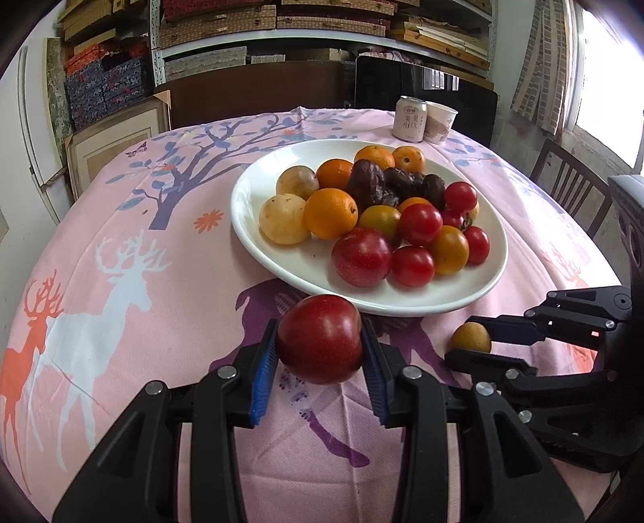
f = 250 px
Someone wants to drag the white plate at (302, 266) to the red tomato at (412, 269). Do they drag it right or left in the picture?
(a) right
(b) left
a
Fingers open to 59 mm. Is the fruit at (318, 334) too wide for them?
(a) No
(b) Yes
a
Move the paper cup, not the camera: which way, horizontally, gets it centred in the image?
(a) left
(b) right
a
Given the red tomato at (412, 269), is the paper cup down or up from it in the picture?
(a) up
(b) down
a
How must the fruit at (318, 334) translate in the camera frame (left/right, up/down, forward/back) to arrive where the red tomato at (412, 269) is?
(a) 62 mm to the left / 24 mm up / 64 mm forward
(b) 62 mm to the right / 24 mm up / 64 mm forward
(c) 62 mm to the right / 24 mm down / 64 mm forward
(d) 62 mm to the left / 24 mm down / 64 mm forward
b
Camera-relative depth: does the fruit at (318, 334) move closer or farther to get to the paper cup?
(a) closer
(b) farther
b
